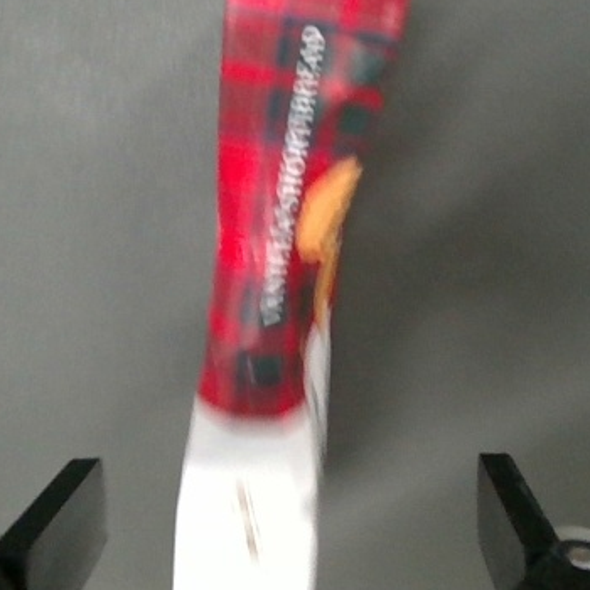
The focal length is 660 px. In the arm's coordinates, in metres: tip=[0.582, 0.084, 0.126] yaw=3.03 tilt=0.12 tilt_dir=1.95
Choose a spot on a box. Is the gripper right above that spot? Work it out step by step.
Box: pixel (299, 193)
Going straight down, the gripper lands at: (287, 421)
Offset right in the image ≈ 0.005 m
Offset up in the image ≈ 0.064 m
Image right, in the arm's axes = (cos(yaw), sin(yaw)) = (cos(3.03), sin(3.03)) = (-0.994, 0.111)
Image up, in the arm's axes = (-sin(yaw), cos(yaw)) = (-0.111, -0.994)
Move = offset right × image right + offset up × image up = 0.005 × (-0.994, 0.111) + 0.064 × (-0.111, -0.994) = (-0.012, -0.063) m
New position = tip + move = (0.582, 0.084) + (-0.012, -0.063) = (0.570, 0.021) m
Distance to move = √((-0.012)² + (-0.063)²) = 0.064 m
Lined up (within 0.02 m)? 0.064 ≥ 0.02, so no
